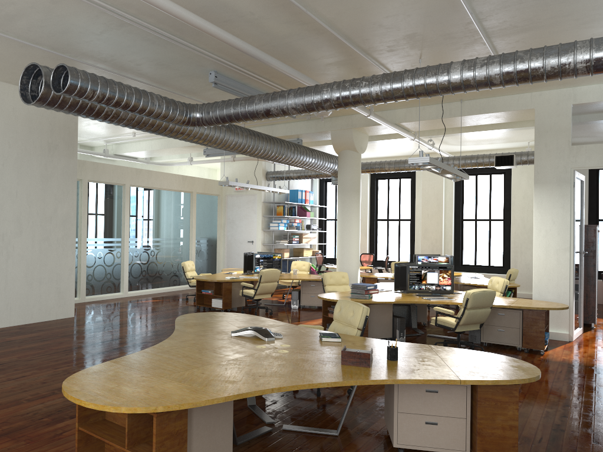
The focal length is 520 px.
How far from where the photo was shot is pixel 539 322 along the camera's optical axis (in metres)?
8.89

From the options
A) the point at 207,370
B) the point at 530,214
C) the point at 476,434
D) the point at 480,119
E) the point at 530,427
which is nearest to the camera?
the point at 207,370

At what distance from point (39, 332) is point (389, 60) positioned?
724 centimetres

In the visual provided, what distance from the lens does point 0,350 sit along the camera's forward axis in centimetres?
699

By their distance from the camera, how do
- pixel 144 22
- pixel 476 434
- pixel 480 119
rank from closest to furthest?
pixel 476 434 → pixel 144 22 → pixel 480 119

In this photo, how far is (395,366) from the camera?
14.7 ft

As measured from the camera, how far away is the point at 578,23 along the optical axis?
722 cm

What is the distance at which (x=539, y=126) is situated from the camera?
10455 mm

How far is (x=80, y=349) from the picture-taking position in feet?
24.2

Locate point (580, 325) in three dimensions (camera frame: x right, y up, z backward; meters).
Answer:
(5.17, -1.87, -11.13)

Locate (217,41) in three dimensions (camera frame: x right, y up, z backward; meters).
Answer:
(-1.15, 2.55, -7.14)

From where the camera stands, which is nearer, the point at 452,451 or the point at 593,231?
the point at 452,451

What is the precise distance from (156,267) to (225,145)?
648 cm

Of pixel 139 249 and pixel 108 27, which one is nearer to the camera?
pixel 108 27

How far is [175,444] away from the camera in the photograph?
3245 millimetres

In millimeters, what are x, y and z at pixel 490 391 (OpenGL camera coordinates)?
(1418, -1275, -4389)

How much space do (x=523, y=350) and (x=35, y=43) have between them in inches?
348

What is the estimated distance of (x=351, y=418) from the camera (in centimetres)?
534

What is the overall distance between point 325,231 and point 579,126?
8.29 m

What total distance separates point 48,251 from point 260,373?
716 cm

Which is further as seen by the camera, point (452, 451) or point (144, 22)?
point (144, 22)

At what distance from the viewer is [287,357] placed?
4.56 meters

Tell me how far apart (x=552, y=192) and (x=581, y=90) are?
5.94 ft
